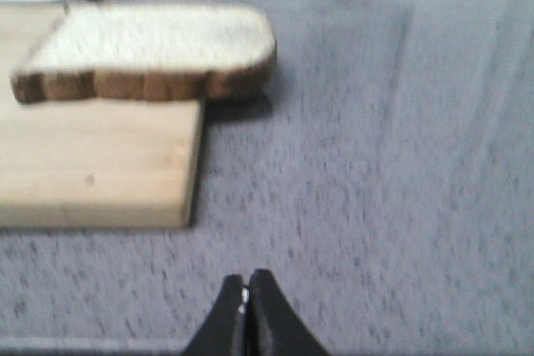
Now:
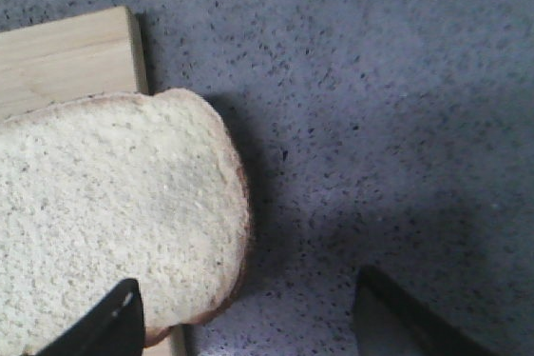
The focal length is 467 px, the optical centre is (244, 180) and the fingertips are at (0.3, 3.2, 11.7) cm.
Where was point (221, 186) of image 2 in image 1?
[258, 35]
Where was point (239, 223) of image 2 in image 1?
[267, 45]
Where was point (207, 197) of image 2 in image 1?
[248, 37]
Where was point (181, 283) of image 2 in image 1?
[220, 57]
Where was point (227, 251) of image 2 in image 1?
[256, 51]
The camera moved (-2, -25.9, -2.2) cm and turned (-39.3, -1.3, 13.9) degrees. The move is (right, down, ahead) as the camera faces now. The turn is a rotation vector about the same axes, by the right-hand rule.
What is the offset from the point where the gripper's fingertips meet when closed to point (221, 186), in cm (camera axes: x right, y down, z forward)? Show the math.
Same point in image 1: (258, 35)
Lens distortion: small
With the camera's turn undone = (258, 35) rotated by (39.3, 1.3, -13.9) degrees = (162, -521)
Disparity in y = -521 - 186 = -707 px
Pixels from centre = -521 - 180 = -701 px
Depth = (focal length * move down - pixels from centre * move ahead) / disparity = (467 * (-25.9) - (-701) * (-2.2)) / (-707) = (-12095.3 - 1542.2) / (-707) = -13637.5 / (-707) = 19.3 cm
Right of the camera = (x - centre x) * depth / focal length = (221 - 244) * 19.3 / 467 = -1.0 cm
Down from the camera = (y - centre y) * depth / focal length = (186 - 180) * 19.3 / 467 = 0.2 cm
From the fingertips = (right, down, depth) - fingertips = (-1.0, 0.2, 19.3) - (0.3, 3.2, 11.7) = (-1.3, -3.0, 7.6) cm
Is that point where the fingertips would close? no
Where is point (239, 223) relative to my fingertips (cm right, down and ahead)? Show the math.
Same point in image 1: (267, 45)
Lens distortion: small
With the camera's turn undone = (267, 45) rotated by (39.3, 1.3, -13.9) degrees = (183, -498)
Disparity in y = -498 - 223 = -721 px
Pixels from centre = -498 - 180 = -678 px
Depth = (focal length * move down - pixels from centre * move ahead) / disparity = (467 * (-25.9) - (-678) * (-2.2)) / (-721) = (-12095.3 - 1491.6) / (-721) = -13586.9 / (-721) = 18.8 cm
Right of the camera = (x - centre x) * depth / focal length = (239 - 244) * 18.8 / 467 = -0.2 cm
Down from the camera = (y - centre y) * depth / focal length = (223 - 180) * 18.8 / 467 = 1.7 cm
From the fingertips = (right, down, depth) - fingertips = (-0.2, 1.7, 18.8) - (0.3, 3.2, 11.7) = (-0.5, -1.5, 7.1) cm
Is that point where the fingertips would close? no
